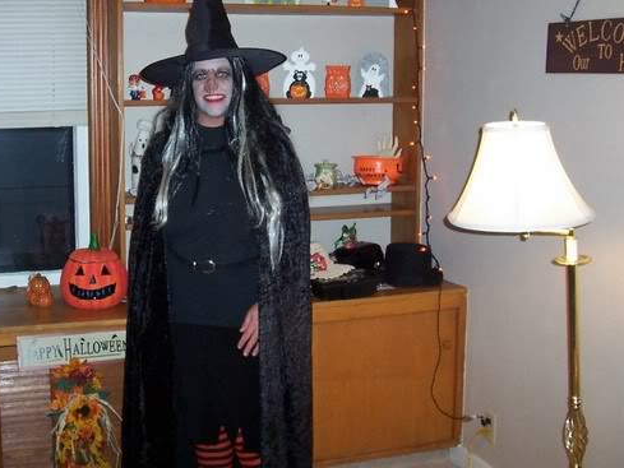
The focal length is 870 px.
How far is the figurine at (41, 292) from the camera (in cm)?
318.7
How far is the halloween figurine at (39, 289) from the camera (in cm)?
318.7
